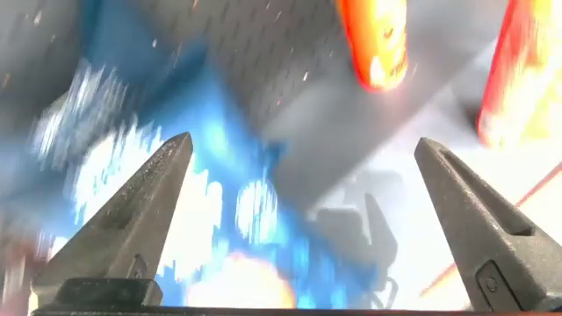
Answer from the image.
### distance camera the grey shelf at 378,150
[A] 0.59 metres [B] 0.35 metres
[B] 0.35 metres

### Report the depth difference of the spot at pixel 346,161 with respect to the spot at pixel 187,32.
[A] 0.05 metres [B] 0.10 metres [C] 0.03 metres [D] 0.01 metres
[A] 0.05 metres

### Please tell me whether the spot at pixel 443,270 or the spot at pixel 20,180 is farther from the camera.
[A] the spot at pixel 20,180 [B] the spot at pixel 443,270
[B] the spot at pixel 443,270

### How far off is the spot at pixel 443,270 from the grey shelf at 378,150?
[A] 0.27 metres [B] 0.49 metres [C] 0.14 metres [D] 0.08 metres
[C] 0.14 metres

